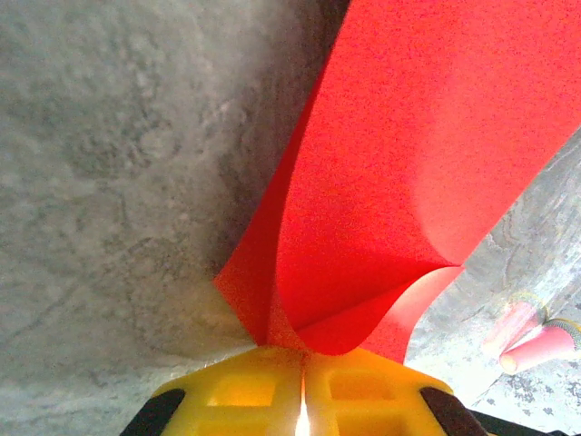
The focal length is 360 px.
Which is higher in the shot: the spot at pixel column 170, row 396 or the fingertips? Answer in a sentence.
In the shot, the fingertips appear higher than the spot at pixel column 170, row 396.
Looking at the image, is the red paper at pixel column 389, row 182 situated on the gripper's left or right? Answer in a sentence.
Measured against the claw, the red paper at pixel column 389, row 182 lies right.
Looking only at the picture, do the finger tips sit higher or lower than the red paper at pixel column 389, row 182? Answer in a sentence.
In the picture, the finger tips appear lower than the red paper at pixel column 389, row 182.
